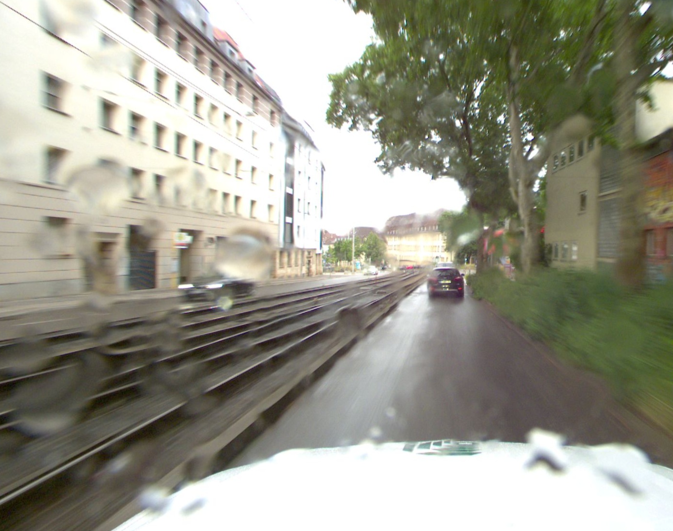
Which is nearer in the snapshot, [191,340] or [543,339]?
[543,339]

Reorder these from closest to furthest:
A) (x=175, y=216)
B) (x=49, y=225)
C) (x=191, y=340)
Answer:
(x=191, y=340) < (x=49, y=225) < (x=175, y=216)

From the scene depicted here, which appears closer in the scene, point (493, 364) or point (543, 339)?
point (493, 364)

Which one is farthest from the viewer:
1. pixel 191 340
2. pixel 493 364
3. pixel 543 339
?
pixel 191 340

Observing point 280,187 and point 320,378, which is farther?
point 280,187

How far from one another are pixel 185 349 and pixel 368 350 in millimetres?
3529

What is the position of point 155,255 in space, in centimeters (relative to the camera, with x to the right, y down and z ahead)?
(-989, -57, 2979)

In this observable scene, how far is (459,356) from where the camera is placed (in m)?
7.60

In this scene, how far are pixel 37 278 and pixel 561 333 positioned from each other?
2131 centimetres

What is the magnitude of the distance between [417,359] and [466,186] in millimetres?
21301

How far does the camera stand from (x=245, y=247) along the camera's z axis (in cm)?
4161

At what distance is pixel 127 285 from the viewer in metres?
27.6

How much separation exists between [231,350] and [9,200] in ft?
50.6

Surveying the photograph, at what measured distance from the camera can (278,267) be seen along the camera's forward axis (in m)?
49.6

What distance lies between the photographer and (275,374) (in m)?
7.34

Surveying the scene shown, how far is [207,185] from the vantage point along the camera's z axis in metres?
35.0

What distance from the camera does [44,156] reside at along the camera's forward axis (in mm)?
22613

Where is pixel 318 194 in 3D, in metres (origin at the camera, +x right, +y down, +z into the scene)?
(-1.70, -9.93, 68.62)

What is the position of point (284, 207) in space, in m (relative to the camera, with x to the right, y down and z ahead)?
(-4.70, -5.89, 50.06)

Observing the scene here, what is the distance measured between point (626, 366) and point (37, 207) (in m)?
22.9

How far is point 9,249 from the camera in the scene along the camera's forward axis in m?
20.6

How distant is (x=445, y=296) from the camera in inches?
906

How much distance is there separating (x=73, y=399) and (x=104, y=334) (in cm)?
585
